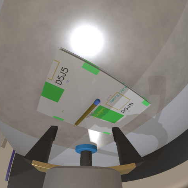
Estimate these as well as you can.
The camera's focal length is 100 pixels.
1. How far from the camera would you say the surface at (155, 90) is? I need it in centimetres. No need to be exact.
approximately 18 cm
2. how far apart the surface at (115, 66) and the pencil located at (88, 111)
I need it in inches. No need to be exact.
approximately 4 in
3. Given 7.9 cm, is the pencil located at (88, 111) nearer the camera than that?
no
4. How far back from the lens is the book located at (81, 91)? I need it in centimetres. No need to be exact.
approximately 16 cm
